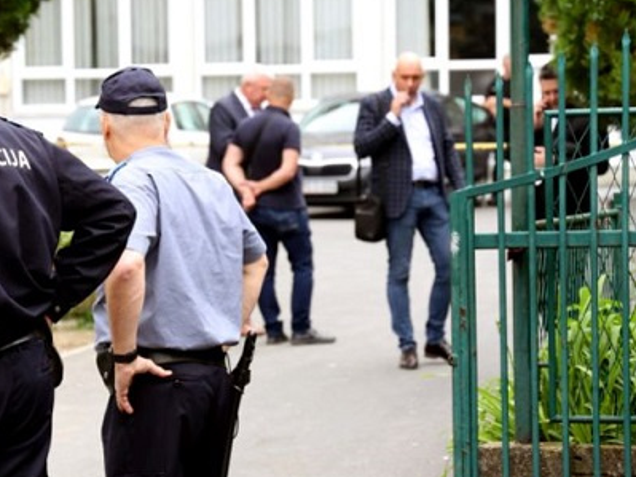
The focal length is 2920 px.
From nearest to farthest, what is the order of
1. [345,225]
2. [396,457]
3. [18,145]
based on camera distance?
[18,145]
[396,457]
[345,225]

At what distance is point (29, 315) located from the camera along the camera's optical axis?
7535 mm

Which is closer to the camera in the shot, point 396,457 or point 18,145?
point 18,145

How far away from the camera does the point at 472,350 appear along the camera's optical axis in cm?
901

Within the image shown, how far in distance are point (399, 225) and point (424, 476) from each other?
15.5 feet

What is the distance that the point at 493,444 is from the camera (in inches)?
361

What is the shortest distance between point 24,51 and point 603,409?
39.6 metres

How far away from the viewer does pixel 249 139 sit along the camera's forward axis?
1927 cm

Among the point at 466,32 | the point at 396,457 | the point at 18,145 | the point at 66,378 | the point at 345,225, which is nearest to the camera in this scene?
the point at 18,145

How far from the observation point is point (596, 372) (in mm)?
8869

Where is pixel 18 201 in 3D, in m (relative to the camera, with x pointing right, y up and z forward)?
(-0.77, 0.09, 7.53)

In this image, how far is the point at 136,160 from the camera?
8.80 meters

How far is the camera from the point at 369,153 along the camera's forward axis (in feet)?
56.7

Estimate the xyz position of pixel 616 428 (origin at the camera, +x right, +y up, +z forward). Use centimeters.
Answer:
(93, -59, 914)

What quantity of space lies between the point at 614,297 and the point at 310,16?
38.1m

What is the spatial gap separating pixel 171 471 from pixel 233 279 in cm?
68

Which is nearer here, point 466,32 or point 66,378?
point 66,378

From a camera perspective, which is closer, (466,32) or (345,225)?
(345,225)

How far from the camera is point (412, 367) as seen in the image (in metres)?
17.2

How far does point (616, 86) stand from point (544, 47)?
30077 mm

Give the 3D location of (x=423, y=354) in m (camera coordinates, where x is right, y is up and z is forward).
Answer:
(0.65, -0.72, 18.12)

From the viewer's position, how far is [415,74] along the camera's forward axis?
17.2 m

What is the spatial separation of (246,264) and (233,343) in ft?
1.36
